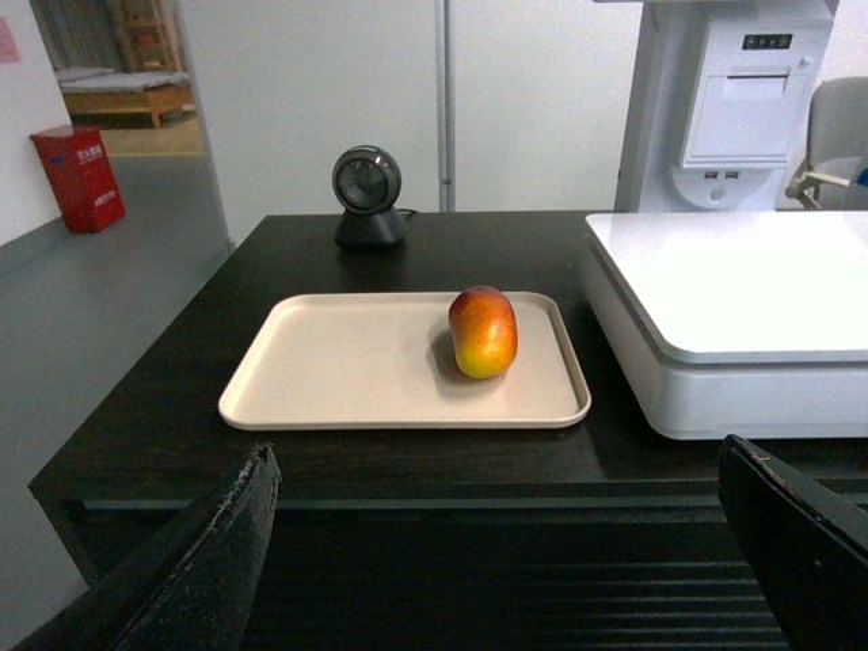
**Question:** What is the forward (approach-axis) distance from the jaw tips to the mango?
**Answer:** approximately 32.4 centimetres

